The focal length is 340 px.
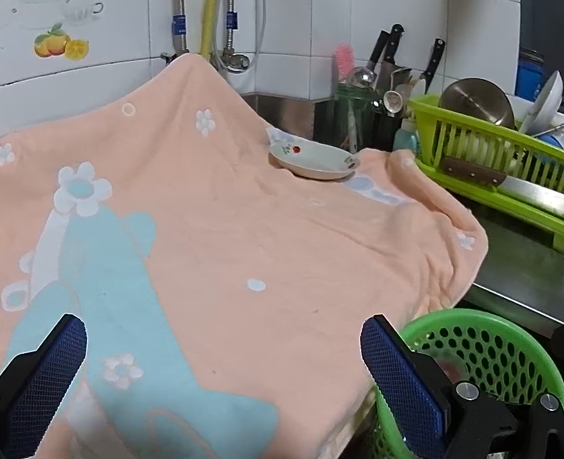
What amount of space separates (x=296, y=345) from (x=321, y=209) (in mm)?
263

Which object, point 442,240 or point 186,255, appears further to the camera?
point 442,240

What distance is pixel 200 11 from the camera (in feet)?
1.924

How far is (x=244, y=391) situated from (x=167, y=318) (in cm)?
11.0

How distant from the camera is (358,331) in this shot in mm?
321

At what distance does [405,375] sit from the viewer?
0.276 feet

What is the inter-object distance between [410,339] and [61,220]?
1.679 feet

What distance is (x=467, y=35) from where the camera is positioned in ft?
2.209

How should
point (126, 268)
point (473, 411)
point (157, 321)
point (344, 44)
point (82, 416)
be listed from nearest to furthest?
point (473, 411) → point (82, 416) → point (157, 321) → point (126, 268) → point (344, 44)

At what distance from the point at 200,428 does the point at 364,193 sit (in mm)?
493

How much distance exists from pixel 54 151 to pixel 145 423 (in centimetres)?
42.5

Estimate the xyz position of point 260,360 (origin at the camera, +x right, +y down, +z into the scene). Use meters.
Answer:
(-0.016, 0.113, 0.283)

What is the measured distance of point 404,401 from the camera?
0.083 metres

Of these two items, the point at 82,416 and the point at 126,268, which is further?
the point at 126,268

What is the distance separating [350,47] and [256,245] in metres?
0.610

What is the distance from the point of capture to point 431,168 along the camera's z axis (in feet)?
1.925

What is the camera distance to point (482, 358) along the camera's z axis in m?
0.403

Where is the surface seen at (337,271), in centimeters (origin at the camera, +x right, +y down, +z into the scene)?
(6.6, 4.9, 39.8)

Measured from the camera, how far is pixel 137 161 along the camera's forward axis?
0.530 meters

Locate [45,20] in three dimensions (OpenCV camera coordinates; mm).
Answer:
(-346, -325, 356)

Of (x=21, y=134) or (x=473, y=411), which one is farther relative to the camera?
(x=21, y=134)

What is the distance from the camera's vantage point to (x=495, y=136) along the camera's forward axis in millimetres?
494

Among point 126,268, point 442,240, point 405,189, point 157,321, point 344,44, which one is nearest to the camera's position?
point 157,321
